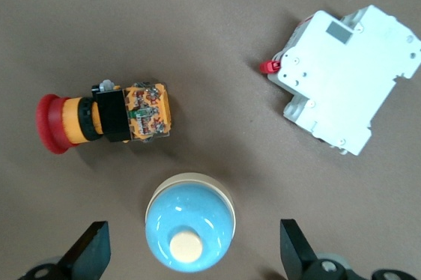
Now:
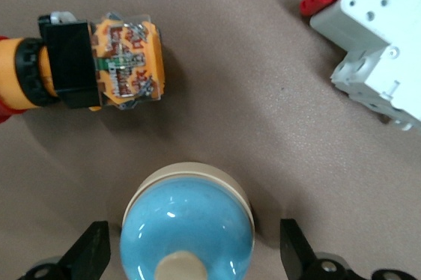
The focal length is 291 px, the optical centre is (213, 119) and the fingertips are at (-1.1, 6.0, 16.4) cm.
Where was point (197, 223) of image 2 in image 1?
[196, 213]
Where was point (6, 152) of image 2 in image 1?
[63, 170]
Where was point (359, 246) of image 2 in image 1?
[310, 226]
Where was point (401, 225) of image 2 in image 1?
[338, 210]
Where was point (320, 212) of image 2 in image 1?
[281, 203]
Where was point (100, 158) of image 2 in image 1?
[129, 172]
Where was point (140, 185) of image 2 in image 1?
[156, 189]
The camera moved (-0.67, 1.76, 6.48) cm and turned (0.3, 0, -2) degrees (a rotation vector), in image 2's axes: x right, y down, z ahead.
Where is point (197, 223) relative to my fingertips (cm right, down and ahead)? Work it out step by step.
Same point in image 1: (196, 213)
Lens distortion: small
Corrected for the turn = (196, 213) rotated by (-0.3, 0, 2) degrees = (193, 214)
Parallax in y = 214 − 223 = -9 px, too small to triangulate
Estimated depth ≈ 11.3 cm
Right of the camera = (x − centre x) × depth / focal length = (197 − 213) × 11.3 / 291 = -0.6 cm
Down from the camera = (y − centre y) × depth / focal length = (223 − 119) × 11.3 / 291 = 4.0 cm
From the fingertips = (right, down, depth) − fingertips = (-0.6, 4.0, 11.3) − (-1.1, 6.0, 16.4) = (0.5, -2.0, -5.1) cm
Would closing now pinch that exact spot? no
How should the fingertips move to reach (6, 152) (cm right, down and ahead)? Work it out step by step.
Same point in image 1: (63, 170)
Lens distortion: small
Corrected for the turn = (63, 170) rotated by (-0.3, 0, 2) degrees = (61, 166)
Parallax in x = 61 − 6 = 55 px
Pixels from centre = 61 − 213 = -152 px
Depth = (focal length × move right − pixels from centre × move ahead) / parallax = (291 × (-0.67) − (-152) × 6.48) / 55 = (-194.97 − (-984.96)) / 55 = 789.99 / 55 = 14.4 cm
Right of the camera ≈ -10.4 cm
Down from the camera ≈ 1.7 cm
From the fingertips = (right, down, depth) − fingertips = (-10.4, 1.7, 14.4) − (-1.1, 6.0, 16.4) = (-9.3, -4.3, -2.0) cm
Would closing now pinch that exact spot? no
